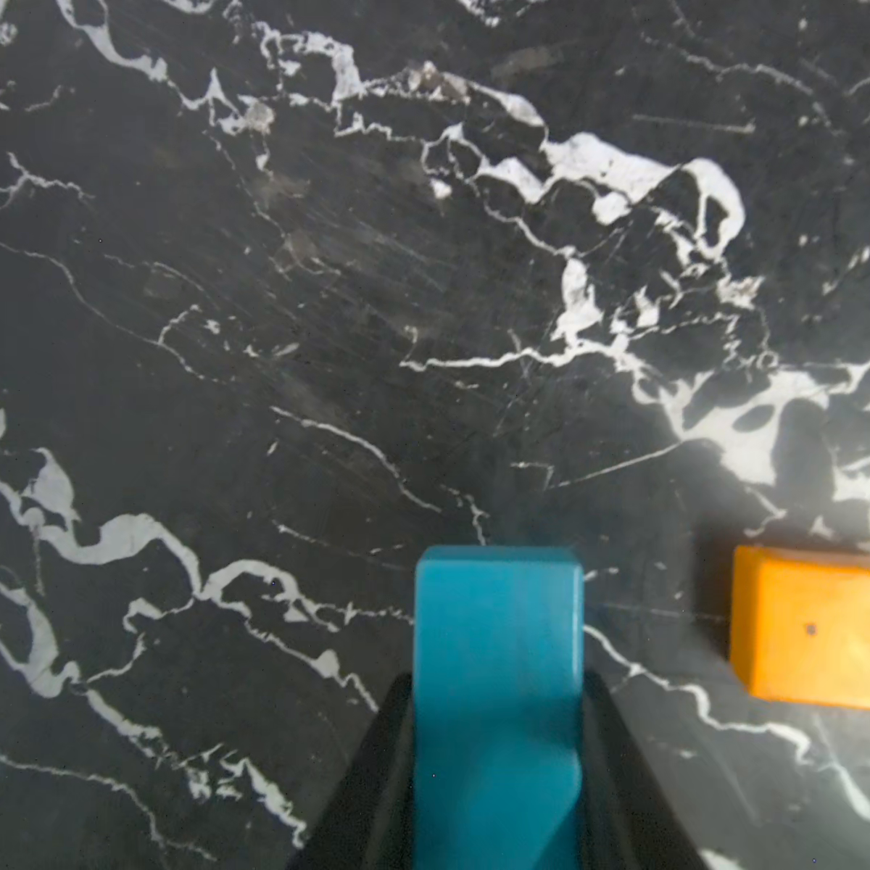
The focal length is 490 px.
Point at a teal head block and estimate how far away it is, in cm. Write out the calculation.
Location: (499, 599)
Endpoints: (414, 708), (580, 709)
Size in pixels = √((580 − 414)² + (709 − 708)²) = 166 px
Physical size ≈ 2.7 cm
Distance = focal length × physical size / size in pixels = 490 × 2.7 / 166 = 8.0 cm
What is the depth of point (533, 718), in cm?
8.0
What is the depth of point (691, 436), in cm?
11.8
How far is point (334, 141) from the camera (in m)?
0.129
